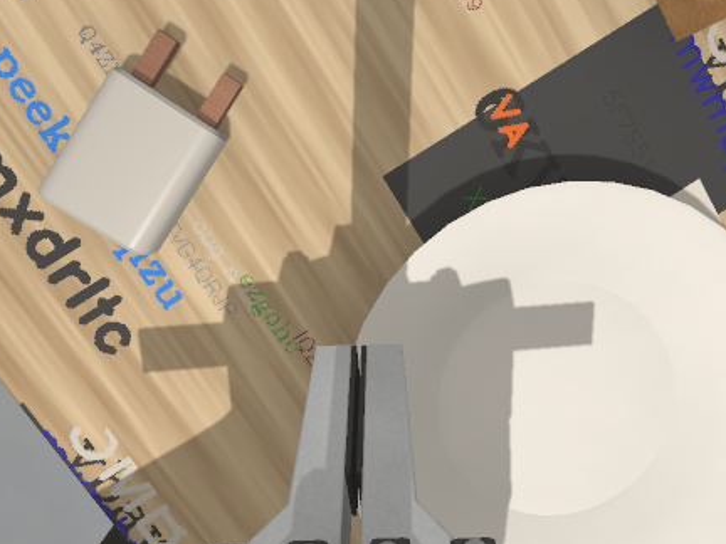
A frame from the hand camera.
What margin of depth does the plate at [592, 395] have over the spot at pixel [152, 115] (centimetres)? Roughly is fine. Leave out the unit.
3

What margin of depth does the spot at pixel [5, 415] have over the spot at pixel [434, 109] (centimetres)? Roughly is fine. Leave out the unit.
64

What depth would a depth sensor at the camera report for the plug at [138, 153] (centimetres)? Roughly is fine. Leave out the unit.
17

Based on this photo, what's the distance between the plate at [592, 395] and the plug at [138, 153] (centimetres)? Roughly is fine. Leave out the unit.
17

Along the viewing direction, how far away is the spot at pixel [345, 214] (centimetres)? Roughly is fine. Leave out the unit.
19

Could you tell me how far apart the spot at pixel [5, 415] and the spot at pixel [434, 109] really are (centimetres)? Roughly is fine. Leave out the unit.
86

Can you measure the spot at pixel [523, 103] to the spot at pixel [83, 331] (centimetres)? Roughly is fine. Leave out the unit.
17

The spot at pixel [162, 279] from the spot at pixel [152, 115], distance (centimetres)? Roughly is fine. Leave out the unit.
5

